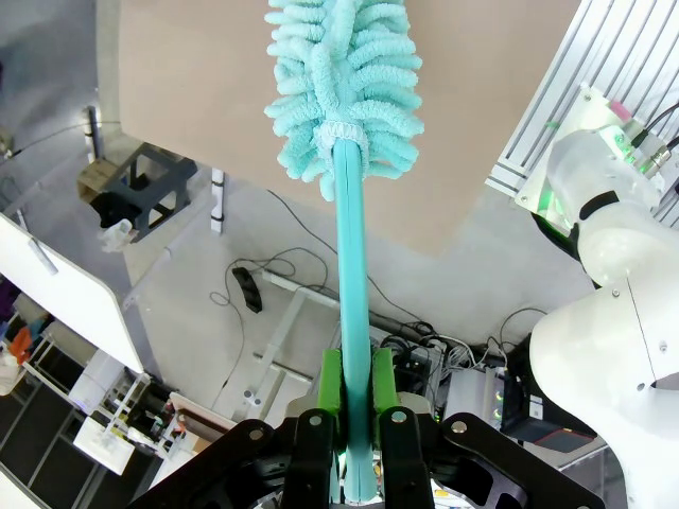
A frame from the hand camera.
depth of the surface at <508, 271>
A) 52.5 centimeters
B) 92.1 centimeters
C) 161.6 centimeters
C)
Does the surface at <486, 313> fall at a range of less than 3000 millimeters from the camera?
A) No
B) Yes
B)
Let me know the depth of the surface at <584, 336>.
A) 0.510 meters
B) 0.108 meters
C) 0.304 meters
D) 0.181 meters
C)
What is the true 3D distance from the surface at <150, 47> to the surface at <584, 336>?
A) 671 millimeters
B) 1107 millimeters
A)
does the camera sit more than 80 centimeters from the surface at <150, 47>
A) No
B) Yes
A)
